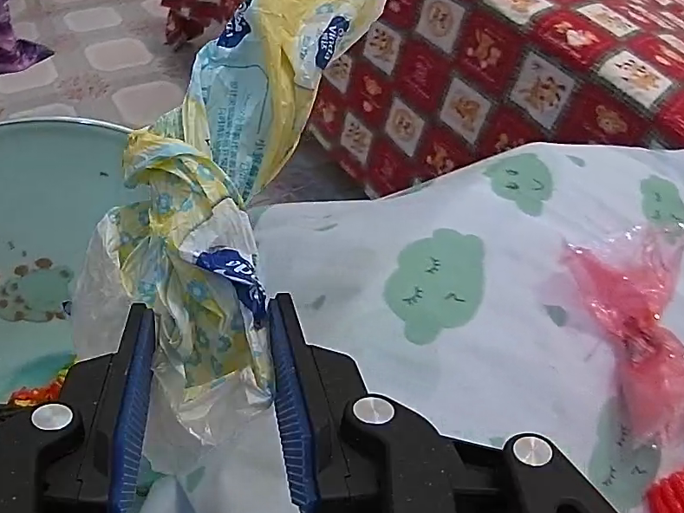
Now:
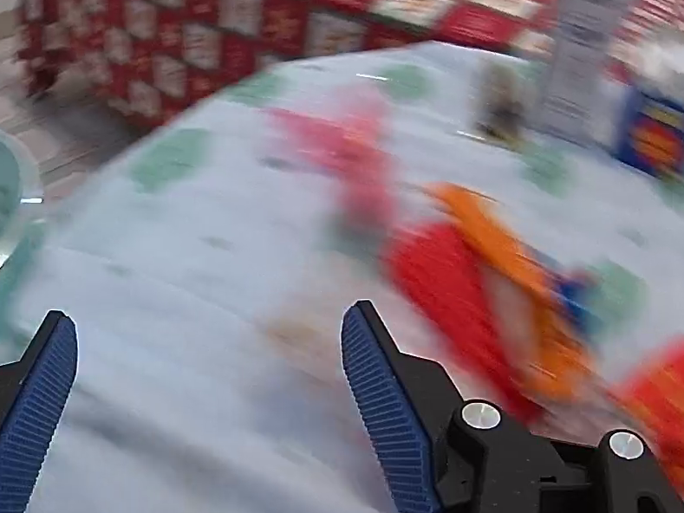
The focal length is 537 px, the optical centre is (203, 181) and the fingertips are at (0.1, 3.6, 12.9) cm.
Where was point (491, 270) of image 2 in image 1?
out of view
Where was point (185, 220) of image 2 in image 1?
[466, 395]
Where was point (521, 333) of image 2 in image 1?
out of view
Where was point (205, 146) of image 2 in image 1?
[480, 270]
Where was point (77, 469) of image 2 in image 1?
out of view
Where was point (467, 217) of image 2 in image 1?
out of view
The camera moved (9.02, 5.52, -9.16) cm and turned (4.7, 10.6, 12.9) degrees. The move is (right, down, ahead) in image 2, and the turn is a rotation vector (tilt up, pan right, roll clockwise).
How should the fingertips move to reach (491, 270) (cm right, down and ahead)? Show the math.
Match in image 1: out of view, so can't triangulate
Estimated depth ≈ 19.4 cm
Right of the camera ≈ 11.8 cm
Down from the camera ≈ 3.6 cm
Offset = (right, down, depth) − fingertips = (11.8, 3.6, 19.4) − (0.1, 3.6, 12.9) = (11.7, 0.0, 6.5) cm
Is that point where the fingertips would close? no
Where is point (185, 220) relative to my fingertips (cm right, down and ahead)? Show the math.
Match in image 1: (466, 395)
Lens distortion: too large to triangulate
Estimated depth ≈ 27.3 cm
Right of the camera = (x − centre x) × depth ÷ focal length = (185 − 203) × 27.3 ÷ 537 = -0.9 cm
Down from the camera = (y − centre y) × depth ÷ focal length = (220 − 181) × 27.3 ÷ 537 = 2.0 cm
Offset = (right, down, depth) − fingertips = (-0.9, 2.0, 27.3) − (0.1, 3.6, 12.9) = (-1.0, -1.6, 14.4) cm
Is that point where the fingertips would close? no
